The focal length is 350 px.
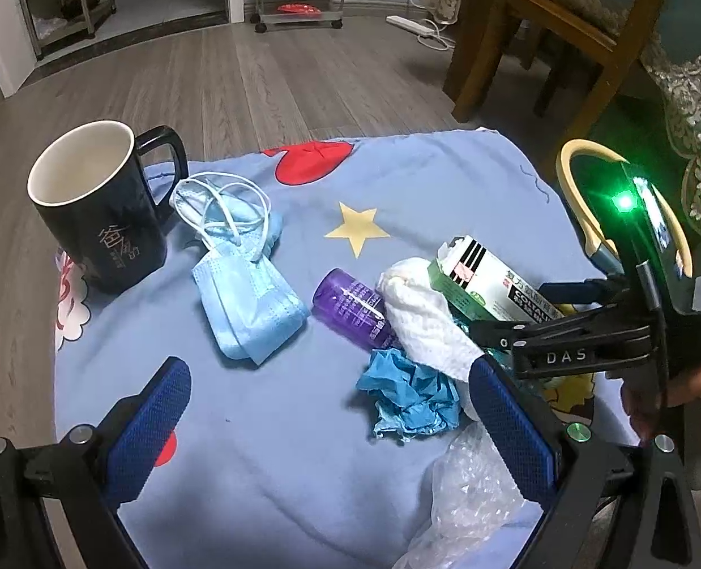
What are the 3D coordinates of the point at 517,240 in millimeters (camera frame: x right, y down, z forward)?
(165, -41, 313)

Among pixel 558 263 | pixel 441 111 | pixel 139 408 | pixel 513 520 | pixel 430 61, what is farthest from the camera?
pixel 430 61

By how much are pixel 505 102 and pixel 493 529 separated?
3.806 feet

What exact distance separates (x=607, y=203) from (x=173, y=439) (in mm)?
285

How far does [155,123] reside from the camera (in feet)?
2.31

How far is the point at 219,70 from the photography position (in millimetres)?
854

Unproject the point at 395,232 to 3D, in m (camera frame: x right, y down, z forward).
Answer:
(0.039, -0.045, 0.297)

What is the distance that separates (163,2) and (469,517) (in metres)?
2.44

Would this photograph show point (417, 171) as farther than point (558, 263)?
Yes

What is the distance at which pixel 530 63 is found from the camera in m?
1.17

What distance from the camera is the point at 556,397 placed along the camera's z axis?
0.786 feet

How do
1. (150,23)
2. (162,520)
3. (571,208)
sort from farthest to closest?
(150,23) → (571,208) → (162,520)

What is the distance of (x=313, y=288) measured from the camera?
0.27 meters

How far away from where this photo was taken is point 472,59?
28.96 inches

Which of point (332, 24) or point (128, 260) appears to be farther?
point (332, 24)

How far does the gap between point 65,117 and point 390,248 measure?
1103 mm

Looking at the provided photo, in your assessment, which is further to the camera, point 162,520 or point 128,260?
point 128,260

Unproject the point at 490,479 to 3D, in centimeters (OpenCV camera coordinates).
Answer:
(8.4, 11.6, 17.3)

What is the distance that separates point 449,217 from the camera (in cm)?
31.5

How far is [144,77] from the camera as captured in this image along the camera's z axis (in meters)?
0.83

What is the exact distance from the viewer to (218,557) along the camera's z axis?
0.514ft

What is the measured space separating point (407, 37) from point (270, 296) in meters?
1.38

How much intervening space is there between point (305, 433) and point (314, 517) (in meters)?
0.06
